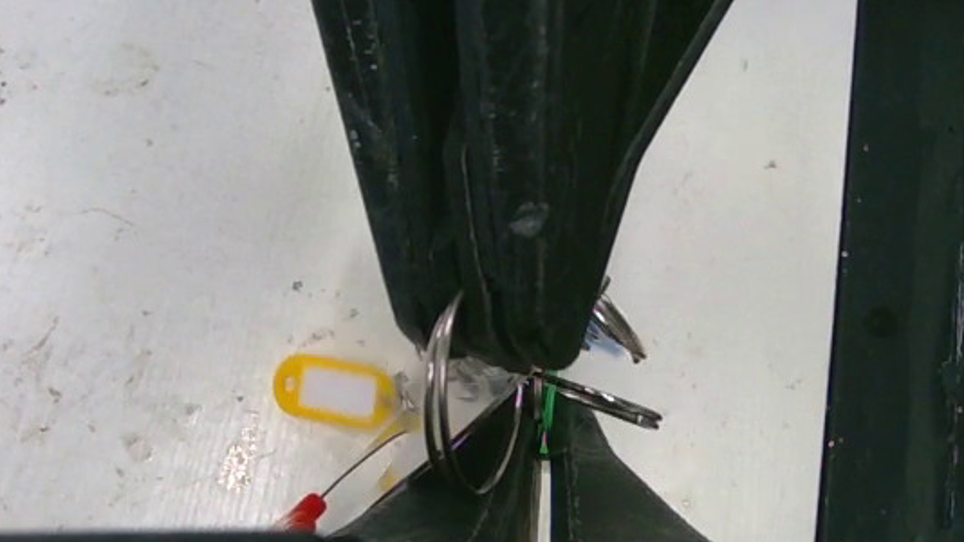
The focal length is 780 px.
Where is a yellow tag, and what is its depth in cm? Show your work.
Pixel: (338, 392)
Edges: (274, 378), (398, 405)
Span in the image = √((398 - 274)² + (405 - 378)²) = 127 px
Actual span ≈ 4.5 cm
Depth = focal length × actual span / span in the image = 780 × 4.5 / 127 = 27.6 cm
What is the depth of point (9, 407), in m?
0.256
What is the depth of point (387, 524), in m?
0.081
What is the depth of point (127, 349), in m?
0.269
